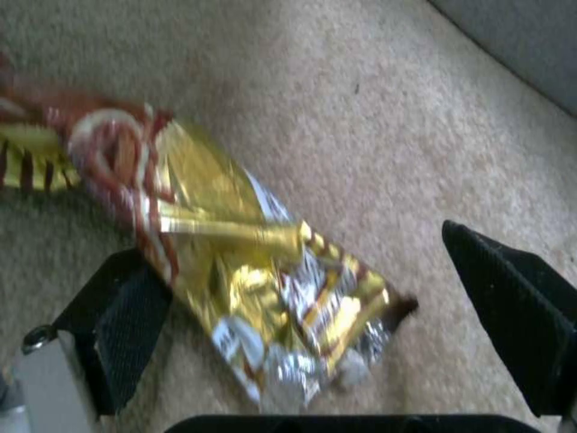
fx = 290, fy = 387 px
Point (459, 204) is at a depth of 22.3 cm.
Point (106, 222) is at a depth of 12.7 cm.
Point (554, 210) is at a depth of 27.3 cm.
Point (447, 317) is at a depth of 18.3 cm.
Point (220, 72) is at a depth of 17.7 cm.
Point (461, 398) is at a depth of 16.8 cm.
